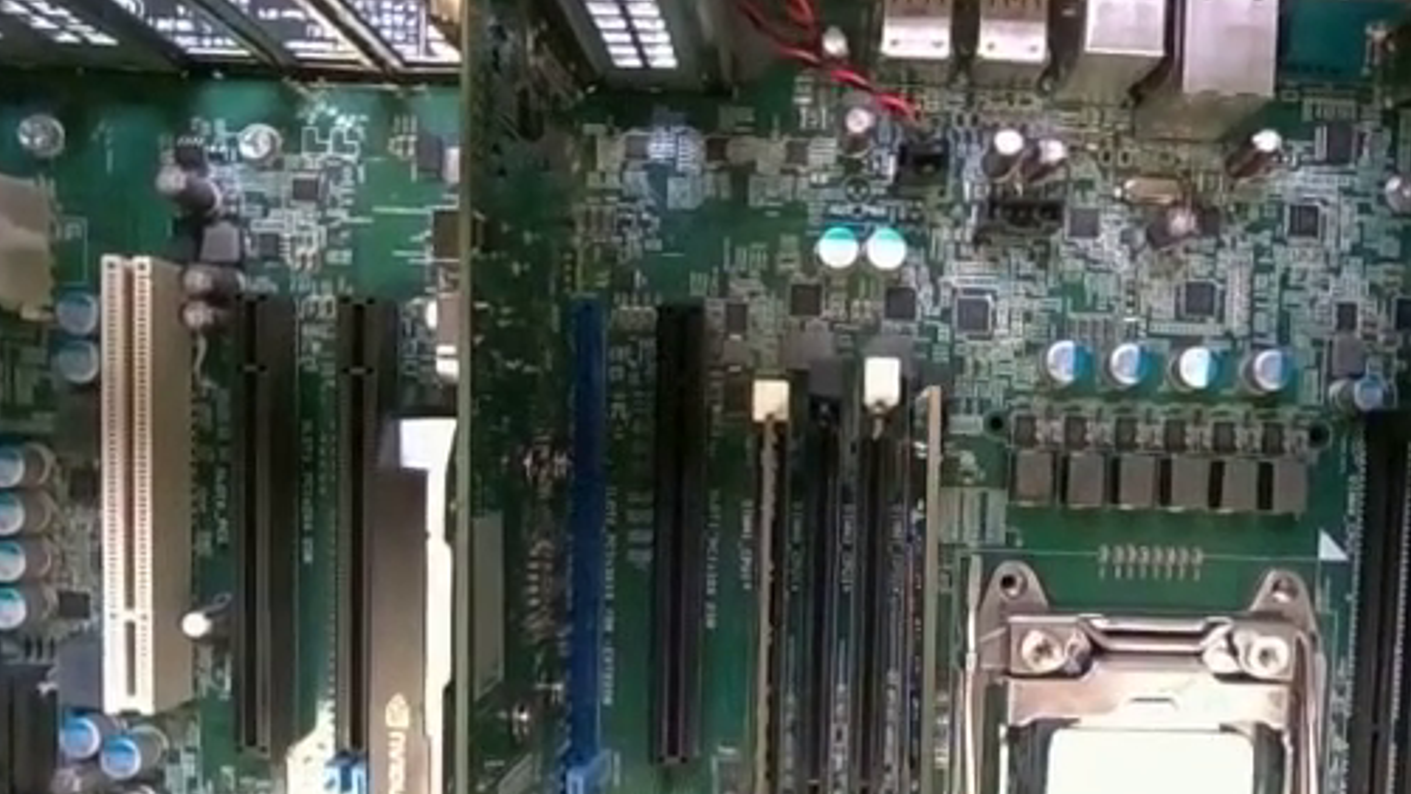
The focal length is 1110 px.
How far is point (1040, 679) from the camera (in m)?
0.22
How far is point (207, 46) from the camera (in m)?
0.20
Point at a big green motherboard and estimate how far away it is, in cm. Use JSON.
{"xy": [815, 381], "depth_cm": 20.6}
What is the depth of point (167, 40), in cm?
19.9
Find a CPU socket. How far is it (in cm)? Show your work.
Location: (1142, 747)
Endpoints: (958, 774), (1322, 774)
Size in pixels = 1322 - 958 = 364 px
Actual size ~ 7.5 cm
Depth = focal length * actual size / size in pixels = 1110 * 7.5 / 364 = 22.9 cm
